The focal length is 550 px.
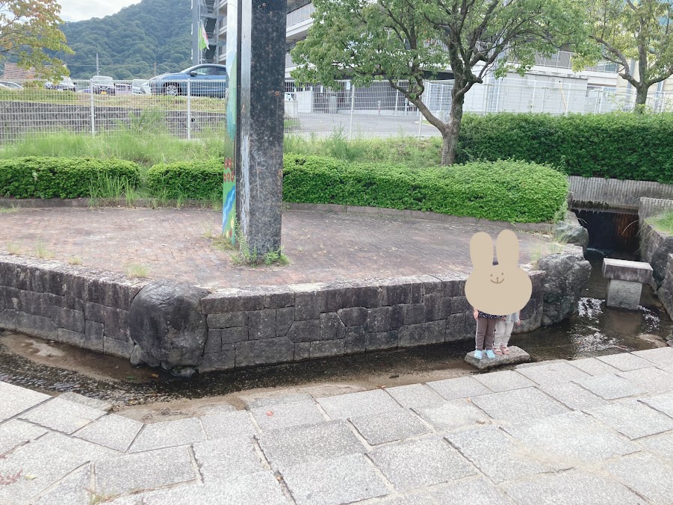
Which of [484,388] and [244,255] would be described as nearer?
[484,388]

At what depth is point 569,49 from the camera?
1328 cm

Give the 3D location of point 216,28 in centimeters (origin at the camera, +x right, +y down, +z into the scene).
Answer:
(-1138, -2138, 5252)

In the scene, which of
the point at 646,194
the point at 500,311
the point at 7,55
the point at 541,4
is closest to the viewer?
the point at 500,311

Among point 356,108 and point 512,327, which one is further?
point 356,108

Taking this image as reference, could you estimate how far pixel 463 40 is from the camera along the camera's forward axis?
1107cm

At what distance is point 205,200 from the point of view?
34.5 ft

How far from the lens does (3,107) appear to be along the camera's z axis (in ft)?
42.6

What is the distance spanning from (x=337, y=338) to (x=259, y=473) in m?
2.95

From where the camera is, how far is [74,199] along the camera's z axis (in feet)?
32.9

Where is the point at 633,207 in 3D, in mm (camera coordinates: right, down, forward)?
(6884, -1049, 12813)

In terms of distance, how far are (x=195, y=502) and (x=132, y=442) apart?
41.1 inches

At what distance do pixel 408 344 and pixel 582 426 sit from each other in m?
2.72

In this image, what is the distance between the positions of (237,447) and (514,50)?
10.2 meters

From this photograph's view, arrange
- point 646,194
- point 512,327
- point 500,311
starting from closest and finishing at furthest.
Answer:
point 500,311 → point 512,327 → point 646,194

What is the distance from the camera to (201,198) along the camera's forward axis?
1052 cm

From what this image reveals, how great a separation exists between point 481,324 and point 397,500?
3.07m

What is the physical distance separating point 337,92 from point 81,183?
22.2 ft

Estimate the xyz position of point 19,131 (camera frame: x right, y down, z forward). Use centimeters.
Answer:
(-748, -287, 1305)

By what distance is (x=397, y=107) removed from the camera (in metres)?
15.5

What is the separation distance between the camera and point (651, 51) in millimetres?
16595

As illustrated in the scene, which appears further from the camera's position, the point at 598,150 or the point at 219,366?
the point at 598,150

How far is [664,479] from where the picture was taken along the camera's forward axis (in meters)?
3.24
